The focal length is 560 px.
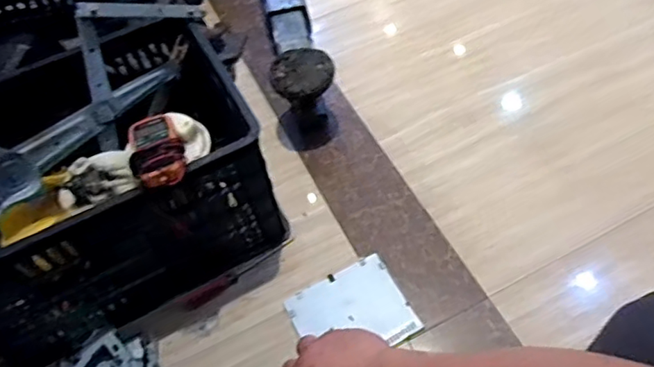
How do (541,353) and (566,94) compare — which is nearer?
(541,353)

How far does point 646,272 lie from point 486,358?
0.590 meters

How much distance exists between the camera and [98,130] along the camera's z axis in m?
0.925

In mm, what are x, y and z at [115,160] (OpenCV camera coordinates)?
(-324, -36, 882)

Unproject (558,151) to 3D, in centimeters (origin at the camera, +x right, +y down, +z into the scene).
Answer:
(46.2, -6.4, 107.7)

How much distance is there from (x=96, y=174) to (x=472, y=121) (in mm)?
701

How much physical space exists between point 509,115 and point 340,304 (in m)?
0.528

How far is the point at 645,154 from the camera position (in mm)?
1060

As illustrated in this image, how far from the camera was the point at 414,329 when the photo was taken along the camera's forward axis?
2.828ft

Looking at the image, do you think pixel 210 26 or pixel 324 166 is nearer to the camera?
pixel 324 166

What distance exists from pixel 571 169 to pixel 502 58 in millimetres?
309

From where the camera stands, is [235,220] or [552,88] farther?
[552,88]

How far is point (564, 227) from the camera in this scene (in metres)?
0.972

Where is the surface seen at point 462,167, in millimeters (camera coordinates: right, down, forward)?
(261, -31, 1056)

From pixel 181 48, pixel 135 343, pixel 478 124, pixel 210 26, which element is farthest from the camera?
pixel 210 26

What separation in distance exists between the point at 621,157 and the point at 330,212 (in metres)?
0.586

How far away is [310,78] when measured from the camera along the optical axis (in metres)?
1.053

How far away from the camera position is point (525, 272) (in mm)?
920

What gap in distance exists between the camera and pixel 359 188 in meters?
1.054

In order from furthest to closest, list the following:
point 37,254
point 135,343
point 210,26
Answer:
point 210,26 > point 135,343 > point 37,254

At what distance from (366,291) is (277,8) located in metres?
0.677

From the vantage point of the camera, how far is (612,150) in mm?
1073

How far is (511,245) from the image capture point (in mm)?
952
